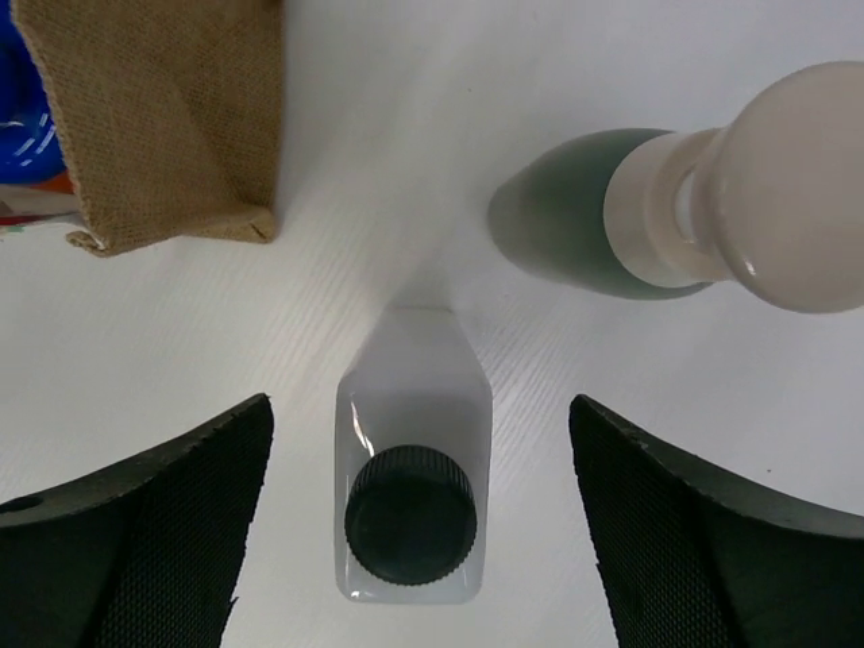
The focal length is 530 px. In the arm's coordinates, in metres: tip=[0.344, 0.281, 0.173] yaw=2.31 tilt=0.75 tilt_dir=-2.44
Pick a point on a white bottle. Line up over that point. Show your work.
White bottle: at (412, 392)
Where the gripper would land: (418, 400)
Error right in the picture ≈ -0.001 m
Error up in the picture ≈ 0.001 m
Picture right, in the arm's axes = (cos(yaw), sin(yaw)) = (cos(2.31), sin(2.31)) = (-0.674, 0.739)
Picture up, in the arm's axes = (-sin(yaw), cos(yaw)) = (-0.739, -0.674)
Move = error right · picture right + error up · picture up = -0.001 · (-0.674, 0.739) + 0.001 · (-0.739, -0.674) = (0.000, -0.001) m
New position = tip + move = (0.344, 0.281) + (0.000, -0.001) = (0.344, 0.280) m
Length of the move = √(0.000² + (-0.001)²) = 0.001 m
Lined up to begin with (within 0.02 m)? 0.001 < 0.02, so yes
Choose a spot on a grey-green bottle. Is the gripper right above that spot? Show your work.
Grey-green bottle: at (560, 222)
Where the gripper would land: (418, 400)
Error right in the picture ≈ 0.051 m
Error up in the picture ≈ 0.053 m
Picture right, in the arm's axes = (cos(yaw), sin(yaw)) = (cos(2.31), sin(2.31)) = (-0.674, 0.739)
Picture up, in the arm's axes = (-sin(yaw), cos(yaw)) = (-0.739, -0.674)
Move = error right · picture right + error up · picture up = 0.051 · (-0.674, 0.739) + 0.053 · (-0.739, -0.674) = (-0.074, 0.002) m
New position = tip + move = (0.344, 0.281) + (-0.074, 0.002) = (0.270, 0.283) m
Length of the move = √((-0.074)² + 0.002²) = 0.074 m
Lined up (within 0.02 m)? 0.074 ≥ 0.02, so no
